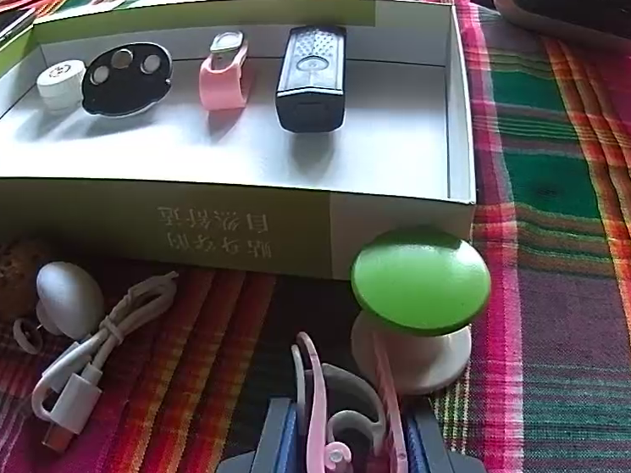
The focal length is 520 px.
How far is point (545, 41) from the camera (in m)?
0.28
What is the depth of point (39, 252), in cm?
14.3
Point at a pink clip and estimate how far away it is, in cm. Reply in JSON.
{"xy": [327, 459], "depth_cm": 10.8}
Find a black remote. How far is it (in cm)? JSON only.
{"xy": [312, 69], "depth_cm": 20.0}
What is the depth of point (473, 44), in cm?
27.2
